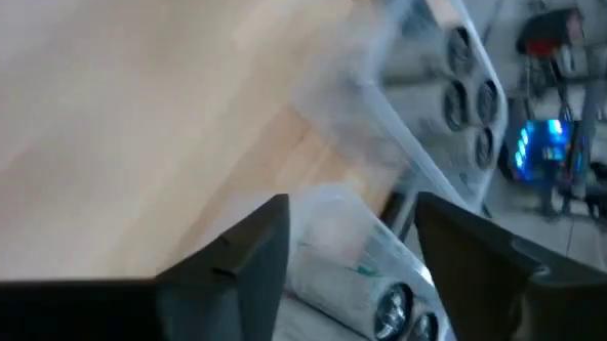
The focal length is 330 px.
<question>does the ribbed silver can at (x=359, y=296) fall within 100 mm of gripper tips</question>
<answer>no</answer>
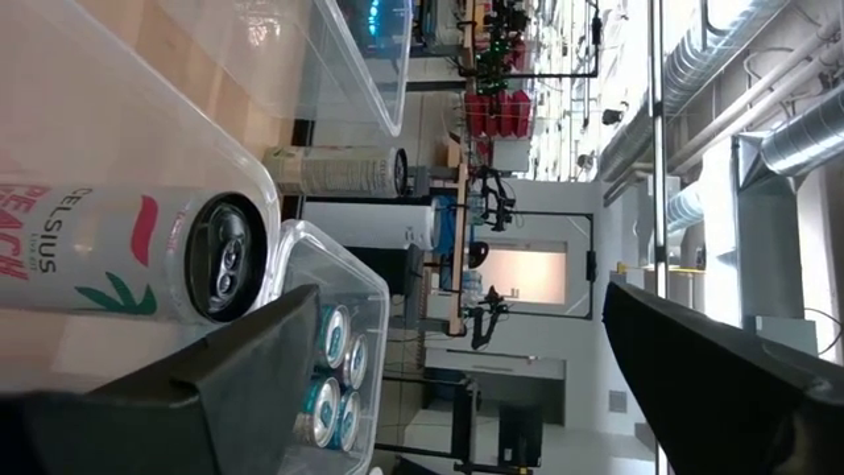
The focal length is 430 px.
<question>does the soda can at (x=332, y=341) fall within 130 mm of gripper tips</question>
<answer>no</answer>
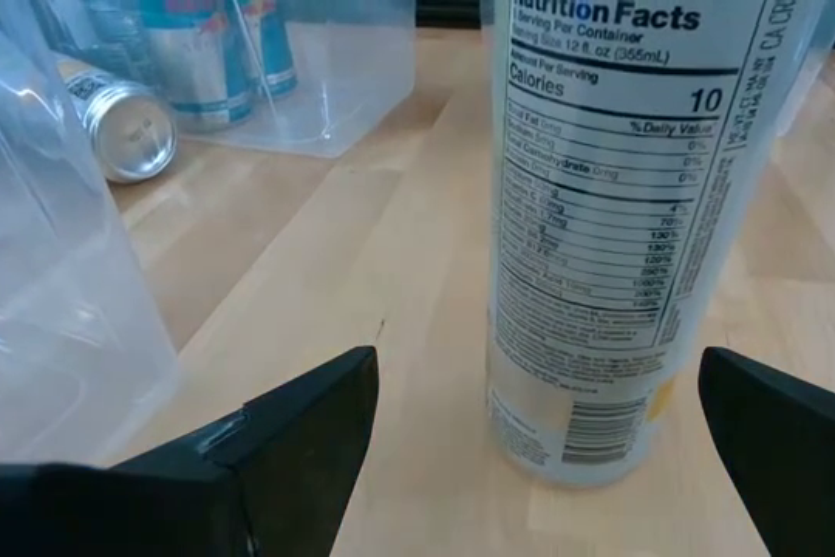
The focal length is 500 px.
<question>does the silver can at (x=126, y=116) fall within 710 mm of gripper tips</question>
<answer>yes</answer>
